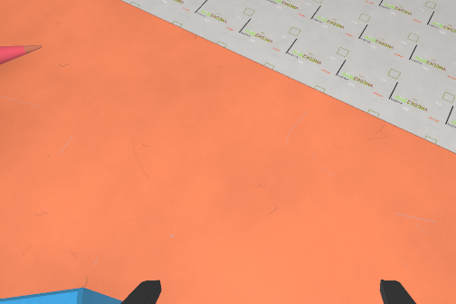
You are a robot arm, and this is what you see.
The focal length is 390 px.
jaw alignment to the surface at (292, 148): right by 0.008m / up by 0.011m
the surface at (292, 148) approach depth from the jaw tips: 0.112m
range to the surface at (84, 229) from gripper tips: 0.128m
axial distance tip to the surface at (165, 184): 0.091m
the surface at (165, 184) horizontal offset from tool tip: left by 0.067m
